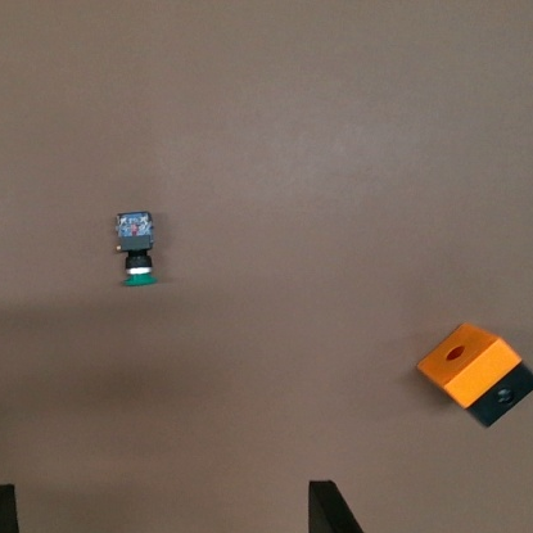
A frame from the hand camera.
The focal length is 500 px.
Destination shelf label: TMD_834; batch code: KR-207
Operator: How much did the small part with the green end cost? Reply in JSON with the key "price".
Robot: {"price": "cannot tell from the photo"}
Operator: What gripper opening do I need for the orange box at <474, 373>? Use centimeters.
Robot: Just about 9.5 centimeters.
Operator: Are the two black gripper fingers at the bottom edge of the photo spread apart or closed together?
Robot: The gripper fingers are spread apart.
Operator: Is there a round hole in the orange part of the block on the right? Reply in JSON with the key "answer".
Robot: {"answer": "yes"}
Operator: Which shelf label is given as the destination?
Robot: The destination shelf label is TMD_834.
